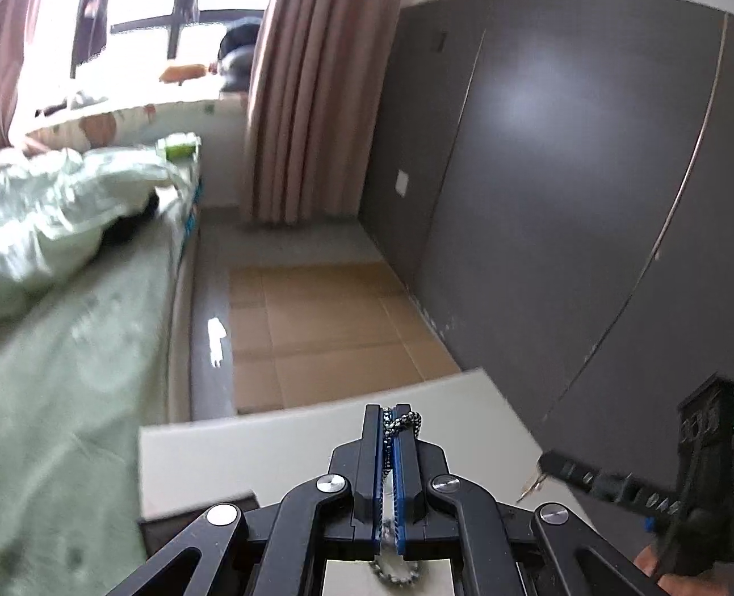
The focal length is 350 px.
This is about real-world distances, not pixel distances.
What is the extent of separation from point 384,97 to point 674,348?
1502 mm

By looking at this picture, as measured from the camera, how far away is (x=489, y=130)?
85.9 centimetres

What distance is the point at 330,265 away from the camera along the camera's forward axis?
1440mm

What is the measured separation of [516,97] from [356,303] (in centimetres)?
86.1

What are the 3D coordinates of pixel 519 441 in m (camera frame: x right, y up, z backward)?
(0.179, -0.167, -0.358)

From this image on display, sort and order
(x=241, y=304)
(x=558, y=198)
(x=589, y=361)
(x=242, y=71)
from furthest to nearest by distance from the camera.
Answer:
(x=242, y=71), (x=241, y=304), (x=558, y=198), (x=589, y=361)

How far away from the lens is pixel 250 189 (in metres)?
1.454

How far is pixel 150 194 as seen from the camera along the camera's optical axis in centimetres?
62.6

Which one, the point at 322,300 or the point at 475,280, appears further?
the point at 322,300

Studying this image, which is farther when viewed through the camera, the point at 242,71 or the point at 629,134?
the point at 242,71

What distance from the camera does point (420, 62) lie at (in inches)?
44.51

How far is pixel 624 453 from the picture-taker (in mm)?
511

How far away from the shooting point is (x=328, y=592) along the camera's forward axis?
210mm

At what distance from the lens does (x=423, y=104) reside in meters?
1.150

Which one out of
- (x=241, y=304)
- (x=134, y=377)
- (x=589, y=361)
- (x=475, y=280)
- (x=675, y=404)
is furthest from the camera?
(x=241, y=304)

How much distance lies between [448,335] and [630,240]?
0.694 m

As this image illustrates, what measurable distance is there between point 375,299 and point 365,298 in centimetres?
3.7

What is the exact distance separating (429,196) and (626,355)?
0.841 meters

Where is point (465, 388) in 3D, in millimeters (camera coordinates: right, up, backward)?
(124, -114, -420)

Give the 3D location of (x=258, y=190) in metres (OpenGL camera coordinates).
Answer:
(-0.490, 0.489, -1.476)

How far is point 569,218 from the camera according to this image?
0.653 meters

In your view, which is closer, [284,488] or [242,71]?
[284,488]

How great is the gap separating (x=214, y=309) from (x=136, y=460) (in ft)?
2.936
